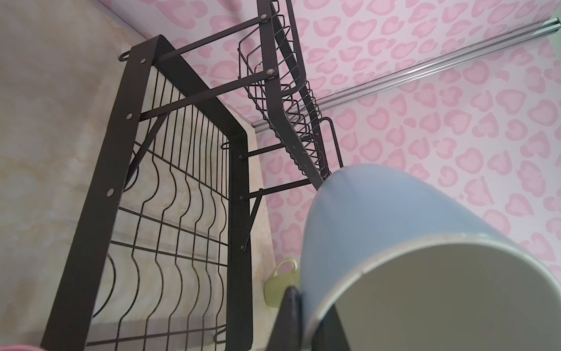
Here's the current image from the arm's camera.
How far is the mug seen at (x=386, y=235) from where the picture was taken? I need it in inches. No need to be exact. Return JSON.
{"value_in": 3}
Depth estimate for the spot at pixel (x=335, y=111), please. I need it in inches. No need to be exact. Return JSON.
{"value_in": 34}
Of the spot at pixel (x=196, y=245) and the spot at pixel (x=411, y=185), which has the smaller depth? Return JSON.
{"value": "spot at pixel (x=411, y=185)"}
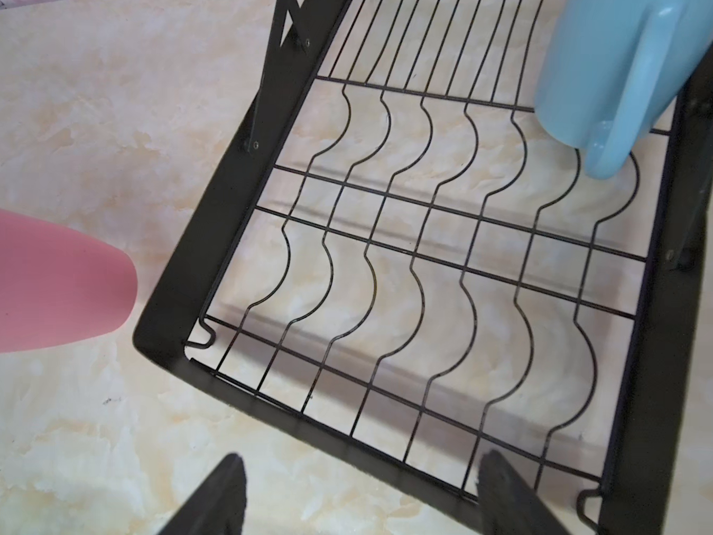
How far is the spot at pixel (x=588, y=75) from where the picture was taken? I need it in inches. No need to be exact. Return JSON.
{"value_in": 8}
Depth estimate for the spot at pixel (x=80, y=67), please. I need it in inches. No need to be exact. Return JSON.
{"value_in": 18}
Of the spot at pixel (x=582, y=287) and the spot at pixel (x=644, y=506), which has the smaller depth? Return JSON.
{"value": "spot at pixel (x=644, y=506)"}
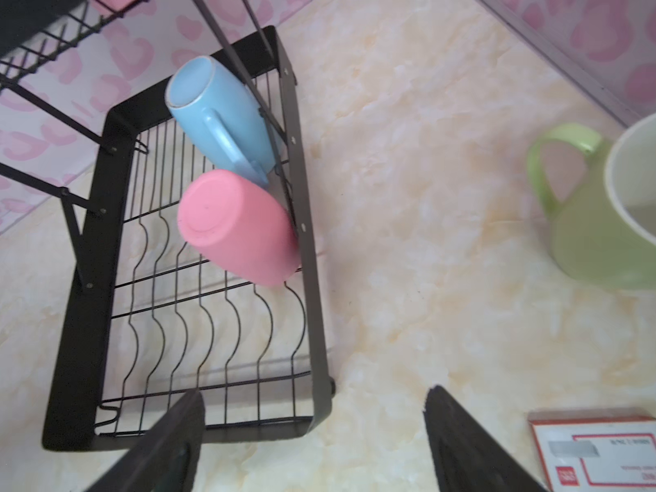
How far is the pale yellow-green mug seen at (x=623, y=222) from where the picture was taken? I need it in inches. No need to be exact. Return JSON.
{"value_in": 6}
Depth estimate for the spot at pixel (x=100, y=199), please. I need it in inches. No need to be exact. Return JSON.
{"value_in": 14}
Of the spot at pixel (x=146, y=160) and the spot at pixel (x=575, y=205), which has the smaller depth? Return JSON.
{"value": "spot at pixel (x=575, y=205)"}
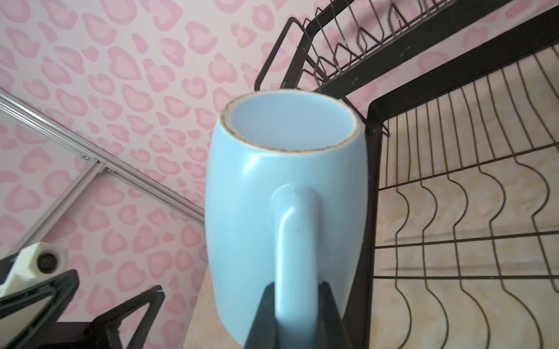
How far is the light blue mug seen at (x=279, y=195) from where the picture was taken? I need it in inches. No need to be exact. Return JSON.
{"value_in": 3}
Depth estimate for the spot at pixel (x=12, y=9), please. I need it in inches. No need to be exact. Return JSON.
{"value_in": 20}
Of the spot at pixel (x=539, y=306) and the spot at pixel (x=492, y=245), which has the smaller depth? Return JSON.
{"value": "spot at pixel (x=539, y=306)"}
